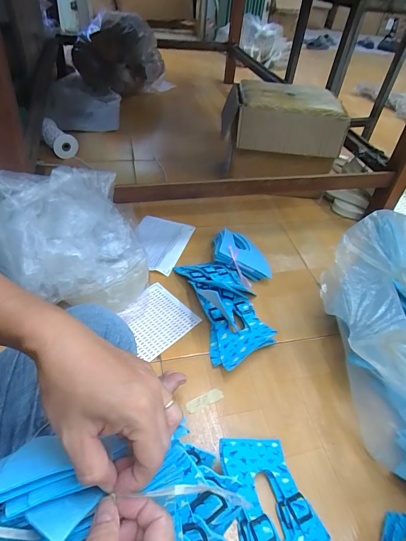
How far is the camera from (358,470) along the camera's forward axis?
0.52 metres

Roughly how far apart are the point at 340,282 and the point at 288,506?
349 millimetres

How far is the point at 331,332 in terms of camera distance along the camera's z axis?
715mm

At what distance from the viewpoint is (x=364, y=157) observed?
941 mm

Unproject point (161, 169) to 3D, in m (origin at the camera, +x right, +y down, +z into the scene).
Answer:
(-0.157, -0.384, 1.248)

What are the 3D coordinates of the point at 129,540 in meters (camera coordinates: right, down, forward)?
(-0.052, 0.189, 0.230)

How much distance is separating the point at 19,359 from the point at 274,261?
646 mm

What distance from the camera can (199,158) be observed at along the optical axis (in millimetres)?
1216

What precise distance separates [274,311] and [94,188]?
1.505 feet

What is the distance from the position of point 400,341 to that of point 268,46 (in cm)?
224.0

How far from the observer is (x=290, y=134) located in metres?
0.91

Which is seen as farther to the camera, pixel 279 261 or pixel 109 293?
pixel 279 261

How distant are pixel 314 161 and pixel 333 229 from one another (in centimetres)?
21.5

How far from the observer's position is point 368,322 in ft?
1.72

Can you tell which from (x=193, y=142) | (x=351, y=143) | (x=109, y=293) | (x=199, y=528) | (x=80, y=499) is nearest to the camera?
(x=80, y=499)

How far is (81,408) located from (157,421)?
0.05 m

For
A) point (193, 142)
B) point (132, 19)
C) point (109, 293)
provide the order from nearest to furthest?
point (109, 293), point (193, 142), point (132, 19)

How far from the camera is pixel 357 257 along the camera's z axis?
0.61m

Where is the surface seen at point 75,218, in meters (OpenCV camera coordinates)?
(-0.238, -0.096, 0.611)

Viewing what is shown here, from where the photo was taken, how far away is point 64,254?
57.1 centimetres

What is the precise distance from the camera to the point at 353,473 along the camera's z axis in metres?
0.52

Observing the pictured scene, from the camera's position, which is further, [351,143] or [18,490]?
[351,143]

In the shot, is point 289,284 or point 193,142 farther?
point 193,142
